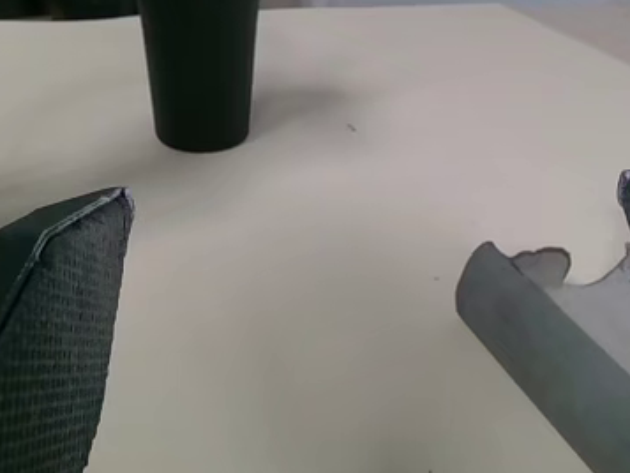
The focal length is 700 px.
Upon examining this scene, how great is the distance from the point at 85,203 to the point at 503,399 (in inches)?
8.03

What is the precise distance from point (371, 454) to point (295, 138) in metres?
0.241

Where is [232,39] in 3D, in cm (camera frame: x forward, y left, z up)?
(37.6, 4.6, 10.9)

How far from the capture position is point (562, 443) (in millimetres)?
241

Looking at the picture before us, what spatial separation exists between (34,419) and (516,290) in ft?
0.737

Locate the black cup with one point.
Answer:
[202, 43]

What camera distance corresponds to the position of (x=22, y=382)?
6.6 centimetres

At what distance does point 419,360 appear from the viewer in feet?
0.890

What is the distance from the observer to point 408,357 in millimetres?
273

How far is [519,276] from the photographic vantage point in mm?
271

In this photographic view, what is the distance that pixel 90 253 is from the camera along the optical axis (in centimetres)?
8.5

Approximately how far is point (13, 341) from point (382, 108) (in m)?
0.433

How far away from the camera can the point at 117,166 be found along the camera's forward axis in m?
0.391

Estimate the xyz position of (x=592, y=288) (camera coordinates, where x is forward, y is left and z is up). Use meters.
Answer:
(0.309, -0.121, -0.022)

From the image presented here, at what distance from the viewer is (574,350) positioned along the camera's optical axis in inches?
9.59
